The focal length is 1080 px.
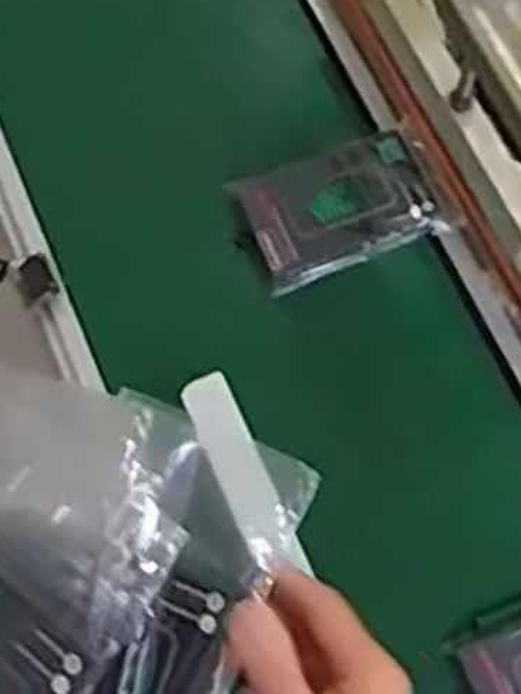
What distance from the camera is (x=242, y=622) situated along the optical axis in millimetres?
446

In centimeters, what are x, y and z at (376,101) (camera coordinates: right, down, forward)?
(9.0, -19.1, 83.2)

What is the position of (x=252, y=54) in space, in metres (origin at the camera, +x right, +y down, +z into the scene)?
(-0.007, -0.279, 1.018)

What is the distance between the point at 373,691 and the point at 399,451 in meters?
0.329

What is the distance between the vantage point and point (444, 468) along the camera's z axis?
75.9 centimetres

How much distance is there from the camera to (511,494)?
740 millimetres

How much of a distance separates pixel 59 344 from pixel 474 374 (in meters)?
0.295

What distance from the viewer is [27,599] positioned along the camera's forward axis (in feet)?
1.401

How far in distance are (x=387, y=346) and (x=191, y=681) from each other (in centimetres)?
36.0

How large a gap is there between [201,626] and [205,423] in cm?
23.1

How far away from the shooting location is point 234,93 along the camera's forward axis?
1.047m

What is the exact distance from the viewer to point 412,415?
2.517 ft

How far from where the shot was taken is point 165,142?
105.5cm

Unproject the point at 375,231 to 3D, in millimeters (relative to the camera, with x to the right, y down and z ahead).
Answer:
(83, -84, 778)

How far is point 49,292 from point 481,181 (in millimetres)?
312

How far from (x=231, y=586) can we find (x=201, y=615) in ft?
0.064

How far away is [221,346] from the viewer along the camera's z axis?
0.779m

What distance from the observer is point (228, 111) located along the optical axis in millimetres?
1045
